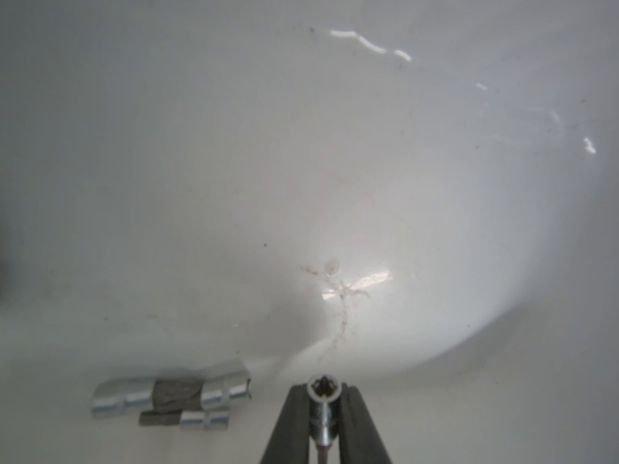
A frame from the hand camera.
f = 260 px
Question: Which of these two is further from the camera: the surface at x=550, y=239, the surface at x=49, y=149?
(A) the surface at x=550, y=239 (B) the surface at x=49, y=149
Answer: A

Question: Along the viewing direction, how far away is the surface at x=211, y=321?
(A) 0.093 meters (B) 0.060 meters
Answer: A

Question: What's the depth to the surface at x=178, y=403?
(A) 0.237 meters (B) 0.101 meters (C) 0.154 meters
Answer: B

